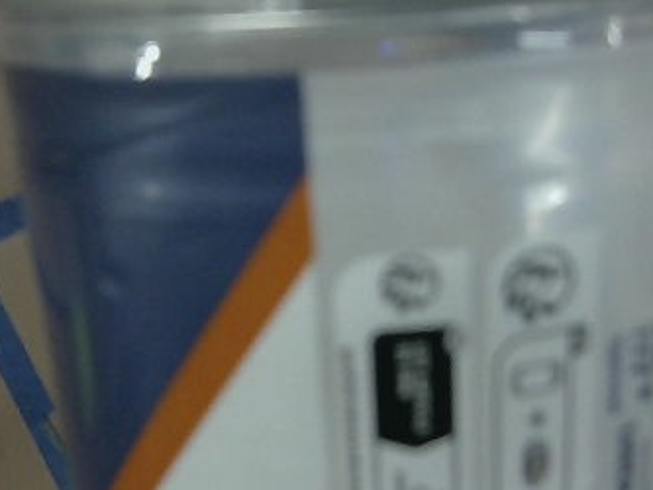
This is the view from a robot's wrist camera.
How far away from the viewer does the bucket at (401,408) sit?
9.3cm
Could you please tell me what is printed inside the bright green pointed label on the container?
The pointed label is black, not green, and its print is too blurry to read.
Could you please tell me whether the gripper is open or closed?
I can't tell, because no gripper fingers are visible in this photo.
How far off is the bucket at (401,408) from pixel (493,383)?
1.4cm
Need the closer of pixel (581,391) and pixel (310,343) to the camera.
pixel (310,343)
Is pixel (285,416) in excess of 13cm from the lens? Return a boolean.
false
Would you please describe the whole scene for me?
This is a blurry close-up of a shiny, light-coloured plastic container with a dark blue area, an orange diagonal stripe and some printed symbols on its side. Behind it on the left is a brown surface with strips of blue on it.
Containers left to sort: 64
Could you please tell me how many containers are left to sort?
64 containers
